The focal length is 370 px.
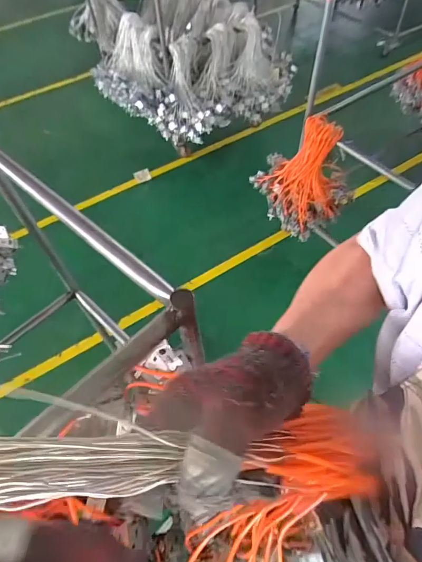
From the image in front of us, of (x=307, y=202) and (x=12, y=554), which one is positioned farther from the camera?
(x=307, y=202)

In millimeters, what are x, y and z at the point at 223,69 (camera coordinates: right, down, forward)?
(61, -1040, 1804)

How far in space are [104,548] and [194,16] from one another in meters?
2.521

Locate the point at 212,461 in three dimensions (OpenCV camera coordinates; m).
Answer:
(0.001, 0.110, 0.223)

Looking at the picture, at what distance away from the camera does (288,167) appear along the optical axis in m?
1.397

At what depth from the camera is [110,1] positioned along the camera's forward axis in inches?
82.81

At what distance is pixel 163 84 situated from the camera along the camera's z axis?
68.56 inches

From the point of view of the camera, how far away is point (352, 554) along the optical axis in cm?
42.3

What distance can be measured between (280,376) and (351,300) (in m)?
0.120

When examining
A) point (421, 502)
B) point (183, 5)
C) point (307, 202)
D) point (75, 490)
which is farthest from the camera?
point (183, 5)

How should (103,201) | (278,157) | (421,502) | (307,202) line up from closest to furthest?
(421,502) < (307,202) < (278,157) < (103,201)

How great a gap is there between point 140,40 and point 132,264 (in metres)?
1.768

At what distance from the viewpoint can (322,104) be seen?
97.74 inches

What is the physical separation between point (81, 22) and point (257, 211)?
1619 millimetres

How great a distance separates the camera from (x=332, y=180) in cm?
139.5

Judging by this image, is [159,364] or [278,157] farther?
[278,157]

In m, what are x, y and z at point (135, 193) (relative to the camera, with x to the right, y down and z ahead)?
(-0.391, -0.454, 1.909)

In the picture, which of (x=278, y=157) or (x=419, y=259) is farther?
(x=278, y=157)

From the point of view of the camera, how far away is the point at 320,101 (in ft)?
8.214

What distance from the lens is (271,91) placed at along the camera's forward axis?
5.870 ft

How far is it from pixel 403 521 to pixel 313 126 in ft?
4.182

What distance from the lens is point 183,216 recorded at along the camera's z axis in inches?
73.54

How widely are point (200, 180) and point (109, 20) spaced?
3.949ft
